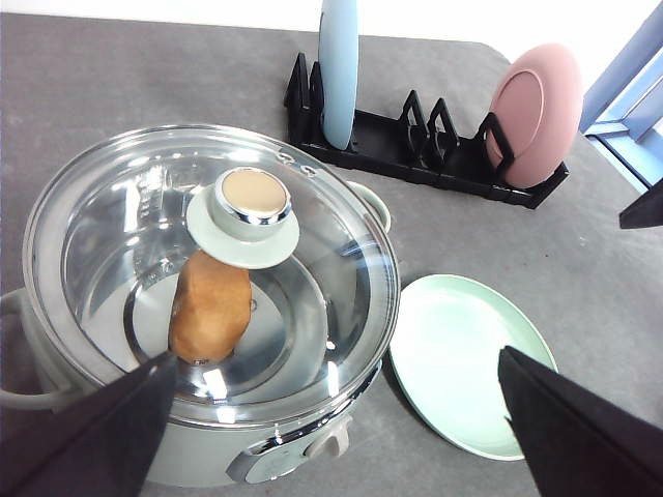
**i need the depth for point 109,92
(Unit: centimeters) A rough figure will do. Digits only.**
58

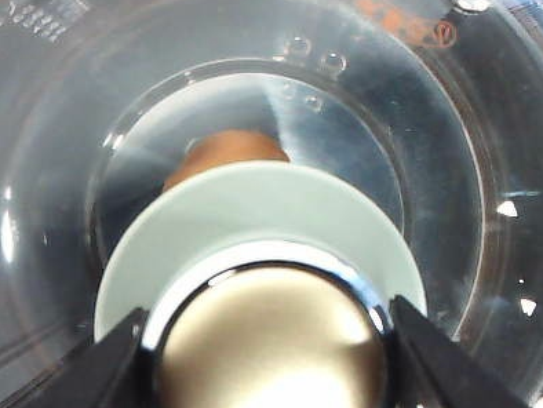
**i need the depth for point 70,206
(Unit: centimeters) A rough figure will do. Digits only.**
25

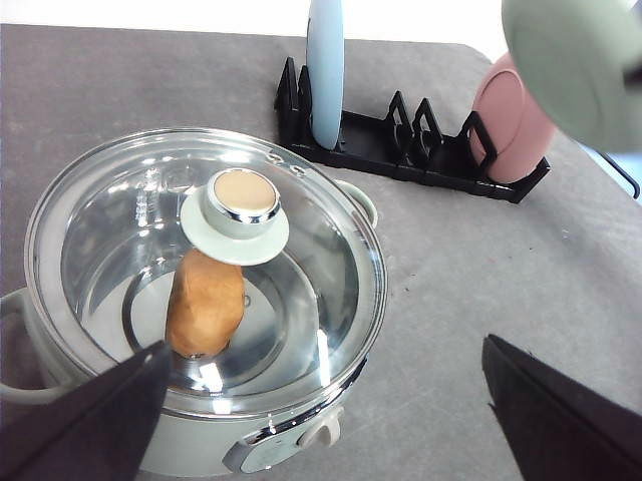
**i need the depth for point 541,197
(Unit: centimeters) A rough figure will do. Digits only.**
79

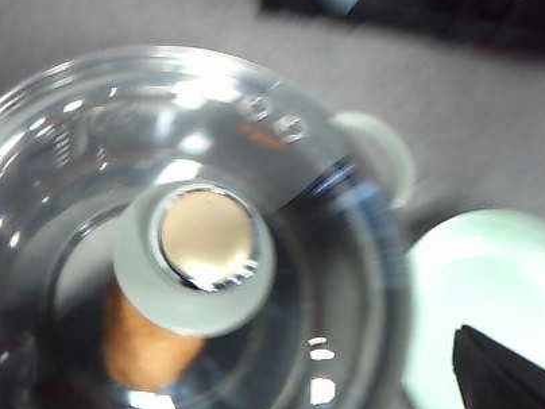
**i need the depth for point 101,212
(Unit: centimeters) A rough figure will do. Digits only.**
39

